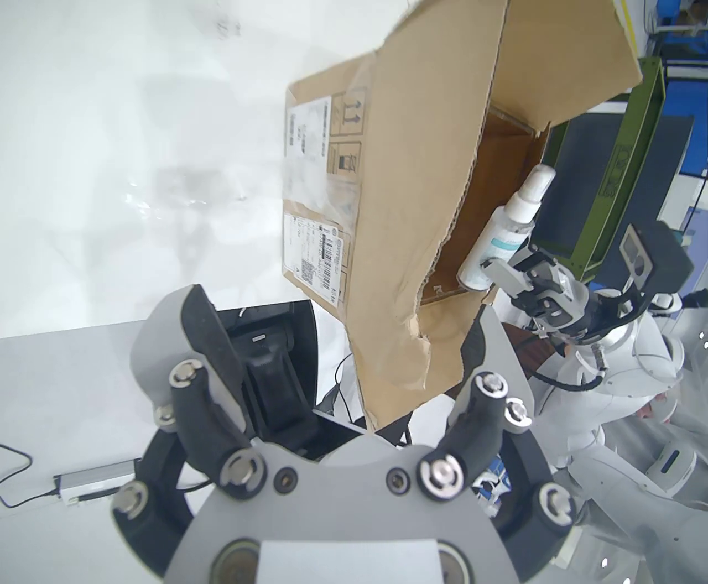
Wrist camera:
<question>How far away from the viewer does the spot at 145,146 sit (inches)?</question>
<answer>It's 9.6 in away.</answer>
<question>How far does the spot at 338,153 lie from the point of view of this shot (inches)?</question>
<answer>9.2 in.</answer>
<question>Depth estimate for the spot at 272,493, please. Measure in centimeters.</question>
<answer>It's 5.3 cm away.</answer>
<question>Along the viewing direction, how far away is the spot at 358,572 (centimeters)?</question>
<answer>4.2 cm.</answer>
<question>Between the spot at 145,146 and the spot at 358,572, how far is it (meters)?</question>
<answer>Estimated: 0.340 m.</answer>
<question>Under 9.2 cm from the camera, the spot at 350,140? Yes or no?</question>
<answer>No</answer>
